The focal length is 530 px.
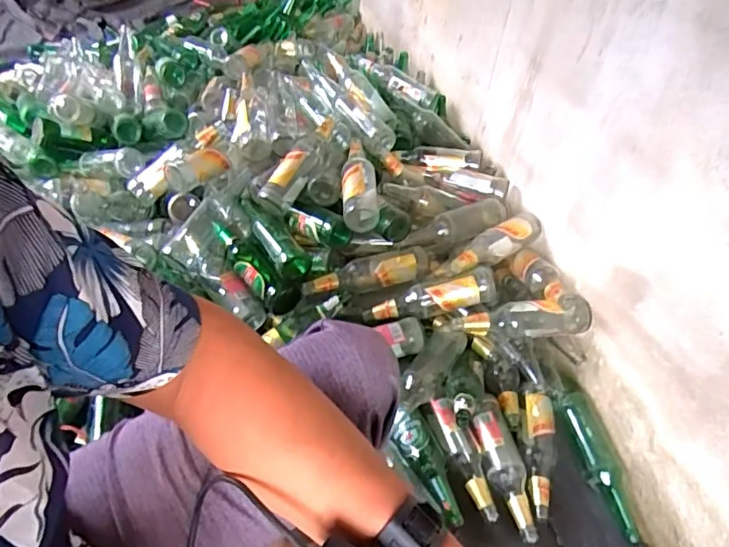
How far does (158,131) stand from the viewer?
1.24 metres

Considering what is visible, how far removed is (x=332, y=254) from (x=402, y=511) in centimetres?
78.2

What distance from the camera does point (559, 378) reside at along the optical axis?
103.8 cm

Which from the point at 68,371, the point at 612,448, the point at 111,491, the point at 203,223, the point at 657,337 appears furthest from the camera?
the point at 203,223

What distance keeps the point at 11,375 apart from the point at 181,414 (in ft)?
0.44

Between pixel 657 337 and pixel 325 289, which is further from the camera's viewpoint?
pixel 325 289

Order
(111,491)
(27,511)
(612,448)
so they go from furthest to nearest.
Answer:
(612,448)
(111,491)
(27,511)

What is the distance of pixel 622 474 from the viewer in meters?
0.95

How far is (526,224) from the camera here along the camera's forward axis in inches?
42.92

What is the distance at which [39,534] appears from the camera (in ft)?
0.84

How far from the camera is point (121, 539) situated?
417 millimetres

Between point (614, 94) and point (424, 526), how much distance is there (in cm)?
79.1

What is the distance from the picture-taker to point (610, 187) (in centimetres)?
92.1

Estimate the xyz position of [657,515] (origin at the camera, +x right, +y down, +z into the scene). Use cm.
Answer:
(49.0, 40.5, 88.1)

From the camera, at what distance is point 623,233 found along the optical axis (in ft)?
2.96

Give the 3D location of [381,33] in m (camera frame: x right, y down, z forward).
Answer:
(0.061, -0.864, 1.896)

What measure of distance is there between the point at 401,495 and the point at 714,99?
0.68m

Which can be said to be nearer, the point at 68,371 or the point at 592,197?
the point at 68,371

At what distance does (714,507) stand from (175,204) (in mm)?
1073

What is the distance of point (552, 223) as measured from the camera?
1089 millimetres

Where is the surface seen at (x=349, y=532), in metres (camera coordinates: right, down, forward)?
(-0.010, 0.175, 0.356)

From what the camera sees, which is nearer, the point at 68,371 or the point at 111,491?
the point at 68,371

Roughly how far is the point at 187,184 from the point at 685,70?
0.89 meters
